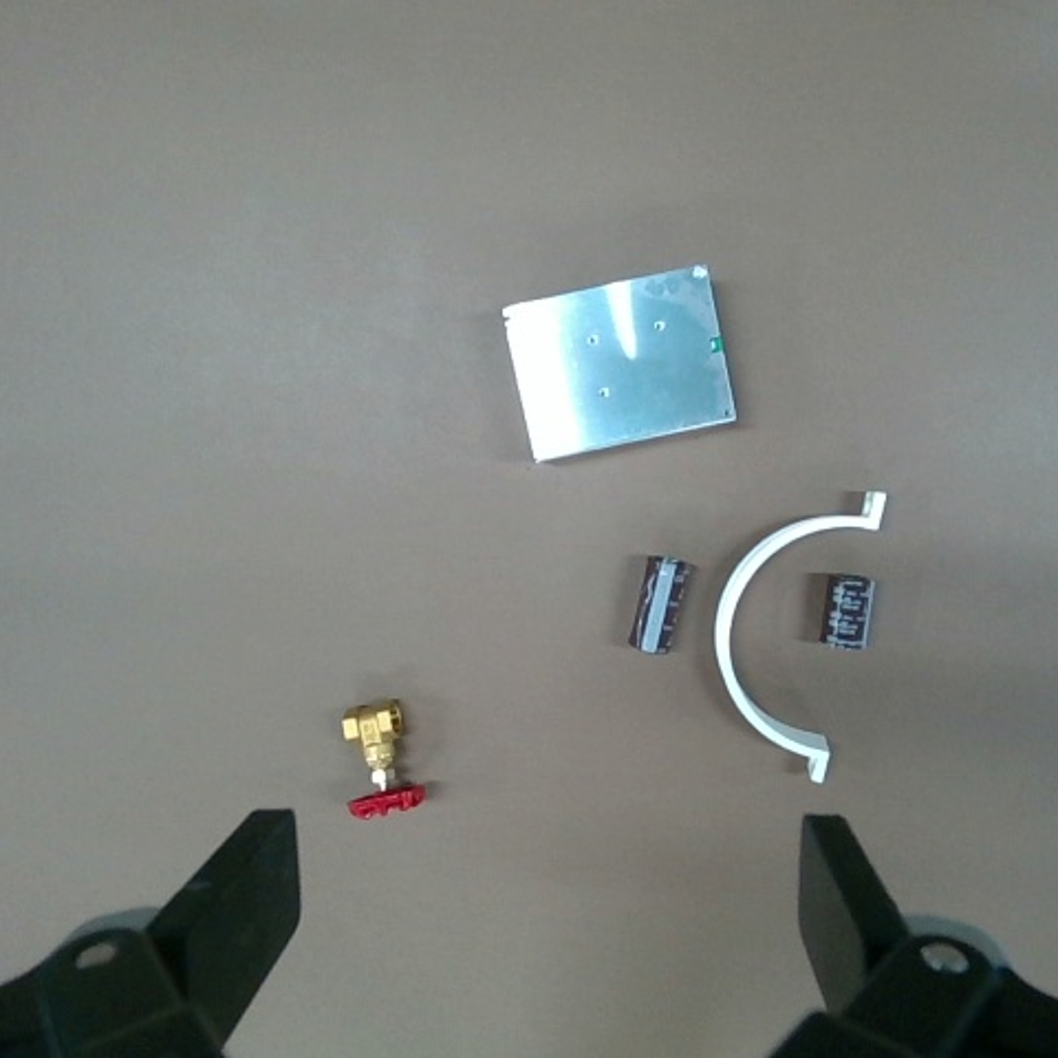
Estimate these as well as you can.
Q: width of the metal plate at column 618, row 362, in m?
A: 0.130 m
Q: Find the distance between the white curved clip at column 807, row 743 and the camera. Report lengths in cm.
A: 57.5 cm
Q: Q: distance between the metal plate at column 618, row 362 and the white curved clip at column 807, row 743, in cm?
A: 28.3 cm
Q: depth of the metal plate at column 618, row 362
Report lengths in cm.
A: 53.8 cm
